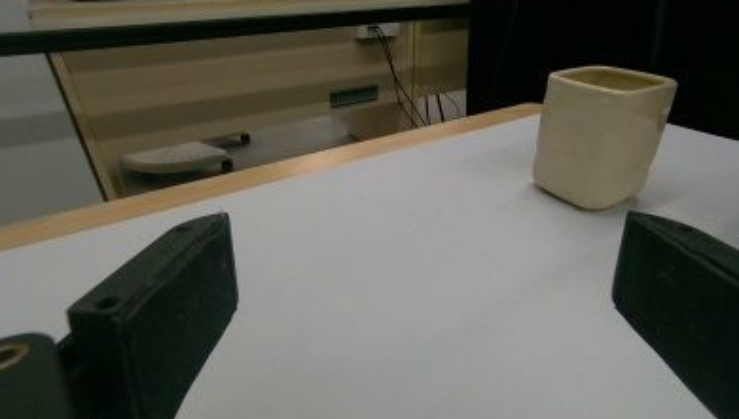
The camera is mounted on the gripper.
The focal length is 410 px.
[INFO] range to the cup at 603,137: 12.4 in
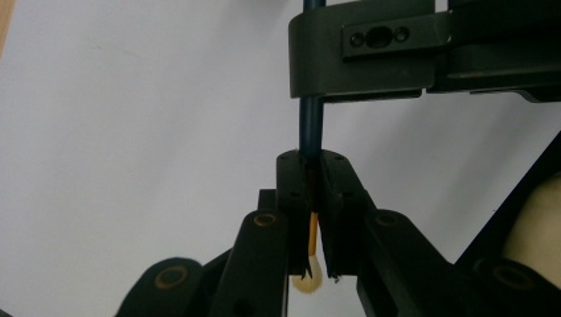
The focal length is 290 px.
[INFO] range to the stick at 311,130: 3.4 in
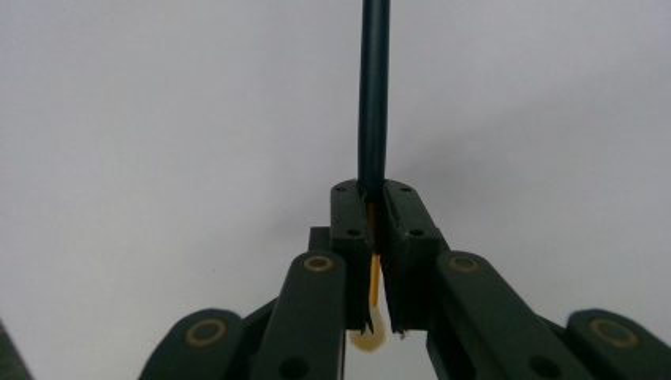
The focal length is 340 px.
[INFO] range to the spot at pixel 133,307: 7.3 in
